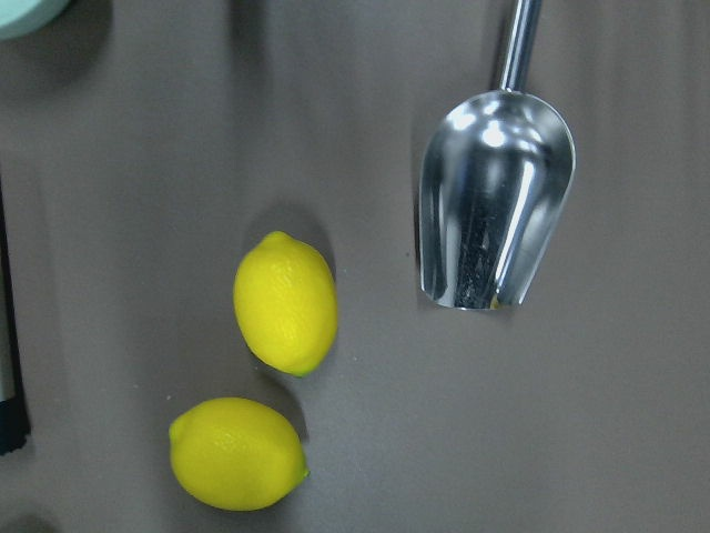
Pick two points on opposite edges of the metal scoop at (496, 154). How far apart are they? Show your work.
Actual span ≈ 9.1 cm
Edges: (435, 134), (570, 179)
Span in the image = √((570 - 435)² + (179 - 134)²) = 142 px
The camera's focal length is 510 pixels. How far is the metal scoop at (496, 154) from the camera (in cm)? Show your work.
Distance = focal length × actual span / span in the image = 510 × 9.1 / 142 = 32.7 cm
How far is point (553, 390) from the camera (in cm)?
37.6
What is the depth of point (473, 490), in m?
0.38
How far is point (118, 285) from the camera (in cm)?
35.6
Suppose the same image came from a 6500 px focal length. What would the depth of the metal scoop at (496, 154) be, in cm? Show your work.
Distance = focal length × actual span / span in the image = 6500 × 9.1 / 142 = 416.5 cm
